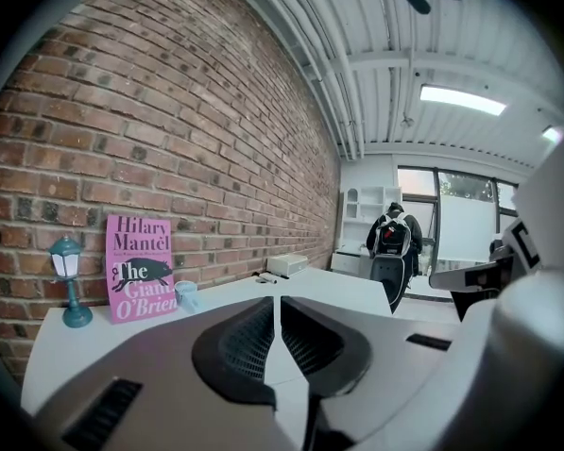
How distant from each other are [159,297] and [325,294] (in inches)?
22.32

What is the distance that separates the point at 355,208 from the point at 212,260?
2.536 m

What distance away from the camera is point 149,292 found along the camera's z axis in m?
0.236

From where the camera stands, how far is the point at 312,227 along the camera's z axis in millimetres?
1434

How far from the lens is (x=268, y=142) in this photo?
0.708 m

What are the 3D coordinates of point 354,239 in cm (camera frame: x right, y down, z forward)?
(133.2, 24.6, 245.6)

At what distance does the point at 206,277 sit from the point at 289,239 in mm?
652

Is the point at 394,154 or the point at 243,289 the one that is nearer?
the point at 243,289

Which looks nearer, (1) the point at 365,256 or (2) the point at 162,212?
(2) the point at 162,212

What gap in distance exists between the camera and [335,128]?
1.836 m

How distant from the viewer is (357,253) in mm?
1868

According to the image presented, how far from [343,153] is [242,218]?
9.367ft

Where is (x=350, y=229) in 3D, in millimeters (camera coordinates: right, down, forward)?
(1256, 75, 2502)

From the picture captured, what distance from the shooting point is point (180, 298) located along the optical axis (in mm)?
323

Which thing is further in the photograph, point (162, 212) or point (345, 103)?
point (345, 103)

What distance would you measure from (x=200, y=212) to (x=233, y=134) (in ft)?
1.145

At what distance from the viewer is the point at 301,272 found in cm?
84.2

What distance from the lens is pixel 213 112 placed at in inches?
16.12

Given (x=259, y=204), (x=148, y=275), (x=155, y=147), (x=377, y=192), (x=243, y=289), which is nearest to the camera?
(x=148, y=275)

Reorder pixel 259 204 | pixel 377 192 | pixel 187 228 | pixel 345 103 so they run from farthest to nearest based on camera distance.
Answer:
1. pixel 377 192
2. pixel 345 103
3. pixel 259 204
4. pixel 187 228

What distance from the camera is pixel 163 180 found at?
1.047 feet

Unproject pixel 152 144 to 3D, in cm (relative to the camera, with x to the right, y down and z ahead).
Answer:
(-34.8, -22.4, 27.2)

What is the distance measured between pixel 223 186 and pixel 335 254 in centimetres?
180.0
